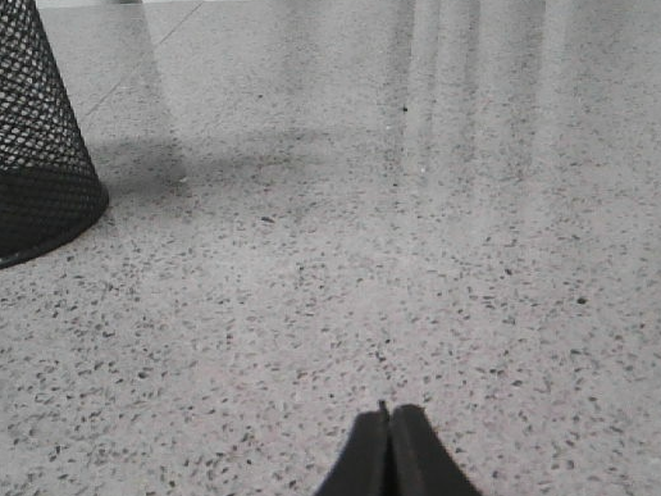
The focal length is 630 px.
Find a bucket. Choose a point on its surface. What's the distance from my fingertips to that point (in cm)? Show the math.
Where the fingertips would meet: pixel (395, 455), depth ≈ 11.7 cm
Bucket: pixel (26, 146), depth ≈ 24.0 cm
Forward = object depth − fingertip depth = 24.0 − 11.7 = 12.3 cm
Right of the fingertips ≈ -13.9 cm
Down from the fingertips ≈ -8.4 cm
Straight-line distance = √(forward² + right² + down²) = √(12.3² + (-13.9)² + (-8.4)²) = 20.4 cm
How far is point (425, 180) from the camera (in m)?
0.28
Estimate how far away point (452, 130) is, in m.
0.32
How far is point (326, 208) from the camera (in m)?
0.26
